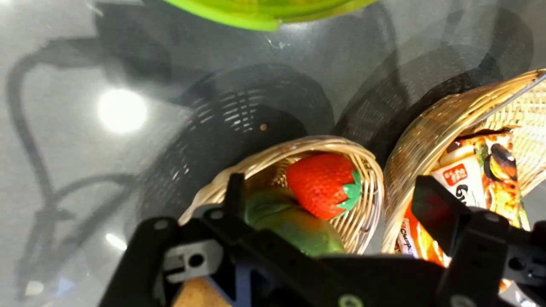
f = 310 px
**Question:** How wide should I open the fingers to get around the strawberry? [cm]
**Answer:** 4.4 cm

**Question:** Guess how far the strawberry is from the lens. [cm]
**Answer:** 20.1 cm

